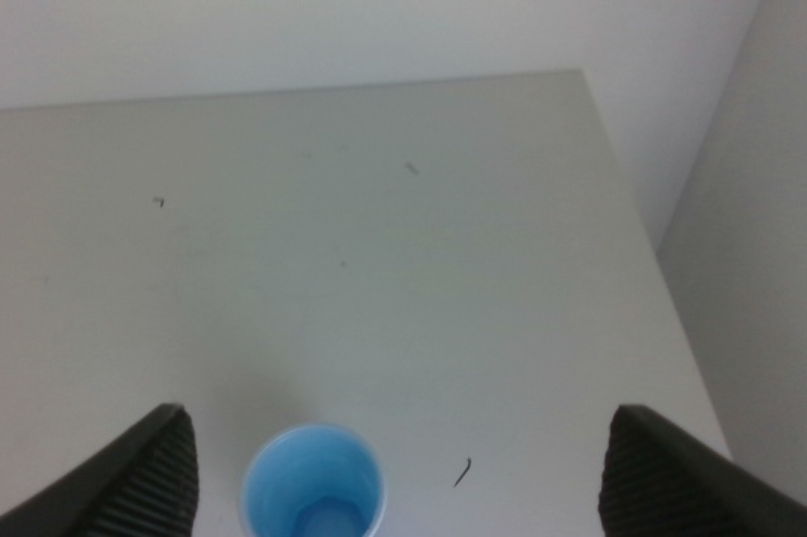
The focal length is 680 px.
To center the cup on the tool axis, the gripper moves 1 inch to the left and 7 inches down.
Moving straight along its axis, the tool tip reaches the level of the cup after 9 inches.
